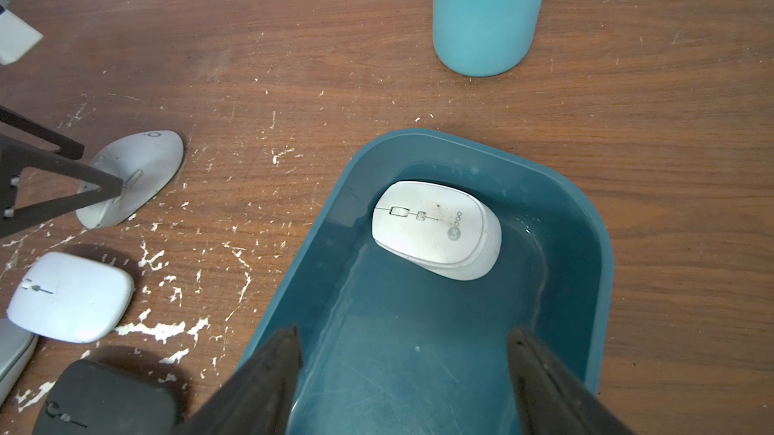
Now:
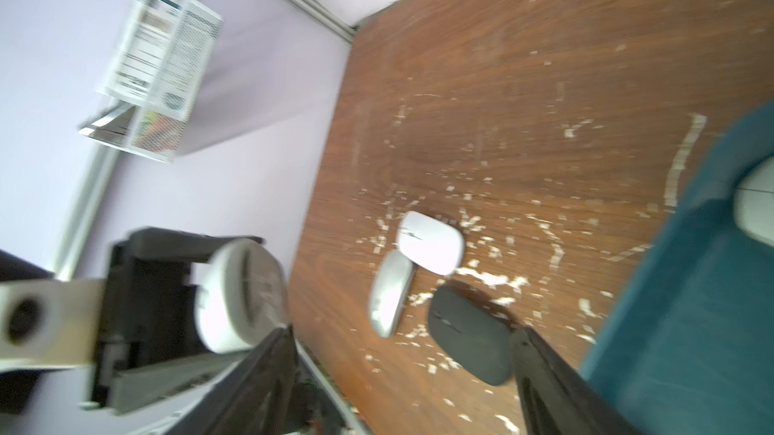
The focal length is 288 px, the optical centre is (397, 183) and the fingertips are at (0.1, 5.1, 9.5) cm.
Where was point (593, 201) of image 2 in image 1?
[284, 225]
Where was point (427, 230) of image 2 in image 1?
[73, 279]
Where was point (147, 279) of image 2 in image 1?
out of view
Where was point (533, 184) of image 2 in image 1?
[234, 209]
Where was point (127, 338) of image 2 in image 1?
out of view
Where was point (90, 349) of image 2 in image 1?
out of view
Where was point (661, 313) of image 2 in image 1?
[321, 324]
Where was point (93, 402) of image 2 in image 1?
out of view
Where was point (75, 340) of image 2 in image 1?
out of view
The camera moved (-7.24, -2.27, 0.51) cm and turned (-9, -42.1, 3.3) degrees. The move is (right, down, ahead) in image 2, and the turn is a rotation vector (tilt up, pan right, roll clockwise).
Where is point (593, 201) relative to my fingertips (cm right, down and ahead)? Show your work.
Match in image 1: (284, 225)
Lens distortion: small
With the camera's turn undone = (284, 225) rotated by (9, 42.1, -3.3) degrees = (507, 177)
Shift in x = 507 - 593 = -86 px
Pixels from centre = 507 - 397 = 110 px
Depth = (focal length * move right - pixels from centre * move ahead) / shift = (288 * (-7.24) - 110 * 0.51) / (-86) = (-2085.12 - 56.1) / (-86) = -2141.22 / (-86) = 24.9 cm
Right of the camera = (x - centre x) * depth / focal length = (593 - 397) * 24.9 / 288 = 16.9 cm
Down from the camera = (y - centre y) * depth / focal length = (201 - 183) * 24.9 / 288 = 1.6 cm
Offset = (right, down, depth) - fingertips = (16.9, 1.6, 24.9) - (0.1, 5.1, 9.5) = (16.8, -3.5, 15.4) cm
Between the fingers? no
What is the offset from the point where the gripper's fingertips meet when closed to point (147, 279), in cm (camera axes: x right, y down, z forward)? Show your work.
Match in image 1: out of view, so can't triangulate
Estimated depth ≈ 20.2 cm
Right of the camera ≈ -17.6 cm
Down from the camera ≈ 6.3 cm
Offset = (right, down, depth) - fingertips = (-17.6, 6.3, 20.2) - (0.1, 5.1, 9.5) = (-17.7, 1.2, 10.7) cm
Between the fingers? no
